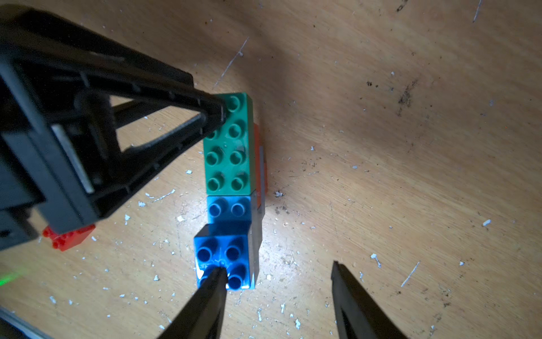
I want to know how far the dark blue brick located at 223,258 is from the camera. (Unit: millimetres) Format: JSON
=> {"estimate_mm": 109}
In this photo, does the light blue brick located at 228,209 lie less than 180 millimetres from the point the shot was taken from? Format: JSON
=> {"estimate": true}
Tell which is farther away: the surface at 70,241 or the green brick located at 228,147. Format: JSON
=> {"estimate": "surface at 70,241"}
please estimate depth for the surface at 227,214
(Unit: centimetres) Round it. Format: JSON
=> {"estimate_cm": 13}
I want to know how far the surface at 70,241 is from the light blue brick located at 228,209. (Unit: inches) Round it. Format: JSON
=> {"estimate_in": 9}
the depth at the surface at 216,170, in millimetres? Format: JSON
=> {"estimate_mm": 127}
